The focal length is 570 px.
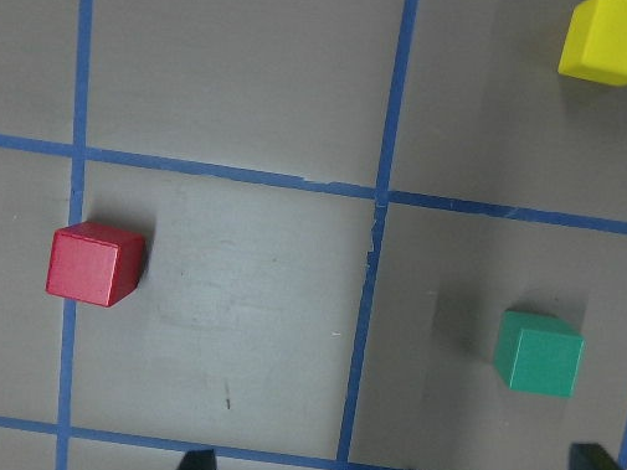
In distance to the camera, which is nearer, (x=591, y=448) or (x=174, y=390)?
(x=591, y=448)

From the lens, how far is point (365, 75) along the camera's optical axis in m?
0.444

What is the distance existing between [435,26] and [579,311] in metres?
0.259

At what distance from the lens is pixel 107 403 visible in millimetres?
509

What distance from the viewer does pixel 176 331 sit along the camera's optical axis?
0.493m

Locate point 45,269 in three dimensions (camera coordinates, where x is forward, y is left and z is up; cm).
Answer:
(49.2, 22.4, -2.9)

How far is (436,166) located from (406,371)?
0.175 m

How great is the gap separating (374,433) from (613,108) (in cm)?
33.2

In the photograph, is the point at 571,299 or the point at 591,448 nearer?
the point at 591,448

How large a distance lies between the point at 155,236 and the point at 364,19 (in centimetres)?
23.9

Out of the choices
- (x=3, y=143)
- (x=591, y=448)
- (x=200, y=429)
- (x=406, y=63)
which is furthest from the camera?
(x=200, y=429)

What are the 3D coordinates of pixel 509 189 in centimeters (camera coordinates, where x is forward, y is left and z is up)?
(45.2, -15.7, 3.7)

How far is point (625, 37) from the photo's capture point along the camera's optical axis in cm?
37.9

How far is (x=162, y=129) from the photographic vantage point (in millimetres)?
463

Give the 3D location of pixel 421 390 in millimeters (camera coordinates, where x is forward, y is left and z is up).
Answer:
(487, -93, -134)

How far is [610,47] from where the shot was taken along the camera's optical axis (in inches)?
15.02

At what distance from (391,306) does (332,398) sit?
0.097m

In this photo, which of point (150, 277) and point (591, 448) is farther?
point (150, 277)

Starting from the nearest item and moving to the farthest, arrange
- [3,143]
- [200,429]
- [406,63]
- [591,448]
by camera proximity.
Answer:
[591,448], [406,63], [3,143], [200,429]

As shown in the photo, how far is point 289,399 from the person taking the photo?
497mm

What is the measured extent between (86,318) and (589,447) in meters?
0.445

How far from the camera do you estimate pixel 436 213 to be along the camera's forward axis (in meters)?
0.460

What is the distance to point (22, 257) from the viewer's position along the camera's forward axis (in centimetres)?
49.1
